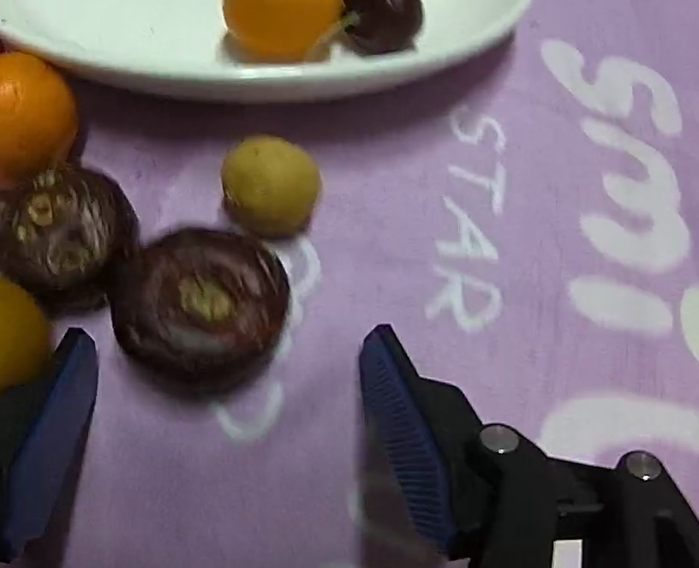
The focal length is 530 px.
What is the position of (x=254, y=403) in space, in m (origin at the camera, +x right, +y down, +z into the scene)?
(-0.021, 0.028, 0.120)

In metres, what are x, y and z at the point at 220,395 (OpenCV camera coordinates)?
(-0.029, 0.027, 0.119)

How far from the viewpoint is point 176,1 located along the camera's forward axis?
0.565ft

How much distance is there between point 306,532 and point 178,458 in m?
0.033

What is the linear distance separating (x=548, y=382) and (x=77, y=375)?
0.382 ft

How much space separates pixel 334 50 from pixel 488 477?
0.144 meters

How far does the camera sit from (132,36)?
15.9cm

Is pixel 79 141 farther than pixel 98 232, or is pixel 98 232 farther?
pixel 79 141

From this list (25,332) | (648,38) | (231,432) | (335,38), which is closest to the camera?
(25,332)

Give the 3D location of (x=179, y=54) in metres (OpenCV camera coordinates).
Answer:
(-0.055, -0.077, 0.158)

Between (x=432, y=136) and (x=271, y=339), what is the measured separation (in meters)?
0.092

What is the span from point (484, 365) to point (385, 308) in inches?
1.20

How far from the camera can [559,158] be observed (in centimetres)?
17.3

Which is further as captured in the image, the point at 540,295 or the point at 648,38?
the point at 648,38

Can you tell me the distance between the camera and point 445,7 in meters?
0.189

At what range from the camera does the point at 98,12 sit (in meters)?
0.163

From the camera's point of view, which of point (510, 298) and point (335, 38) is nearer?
point (510, 298)

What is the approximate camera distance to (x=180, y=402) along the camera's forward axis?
0.117 meters

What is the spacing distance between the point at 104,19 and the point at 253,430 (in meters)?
0.154

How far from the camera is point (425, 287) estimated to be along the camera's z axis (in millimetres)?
142

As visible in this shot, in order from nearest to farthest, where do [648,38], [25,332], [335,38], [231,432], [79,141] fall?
[25,332] → [231,432] → [79,141] → [335,38] → [648,38]

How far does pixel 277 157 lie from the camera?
0.417 feet

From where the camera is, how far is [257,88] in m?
0.126
